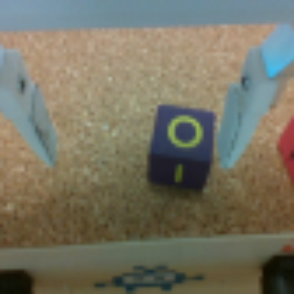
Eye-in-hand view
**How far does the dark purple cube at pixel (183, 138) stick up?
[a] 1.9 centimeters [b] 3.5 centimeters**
[b]

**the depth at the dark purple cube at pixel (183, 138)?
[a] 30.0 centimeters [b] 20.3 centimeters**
[b]

